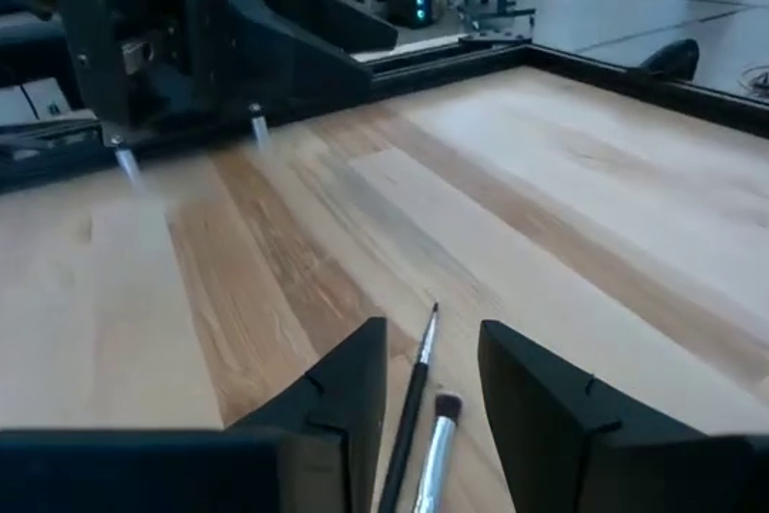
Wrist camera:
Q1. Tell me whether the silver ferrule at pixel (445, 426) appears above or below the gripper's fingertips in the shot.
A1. Below

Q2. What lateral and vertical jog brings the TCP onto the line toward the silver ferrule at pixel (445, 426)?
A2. Right: 0.9 cm, down: 5.5 cm

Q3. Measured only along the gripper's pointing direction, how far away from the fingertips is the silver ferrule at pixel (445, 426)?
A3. Roughly 3.4 cm

